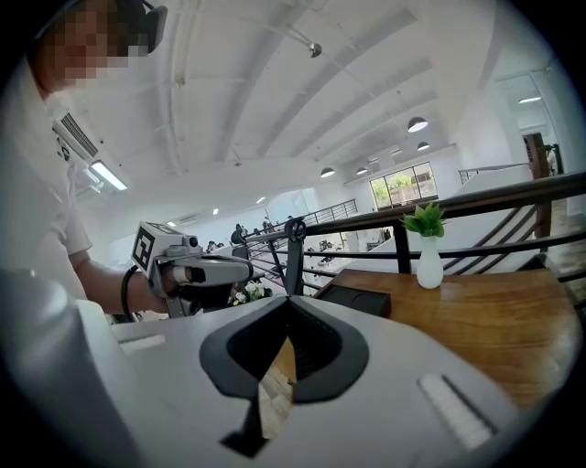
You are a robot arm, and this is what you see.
### What is the distance between the camera and pixel (x=187, y=182)? In feet, please. Tell me briefly.
From the lens, pixel (x=187, y=182) is about 11.6 feet away.

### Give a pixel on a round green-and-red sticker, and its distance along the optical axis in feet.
There isn't a round green-and-red sticker in this view.

### Where in the image do you see any container, and how far from the camera (in feet)?
(x=354, y=300), 1.3 feet

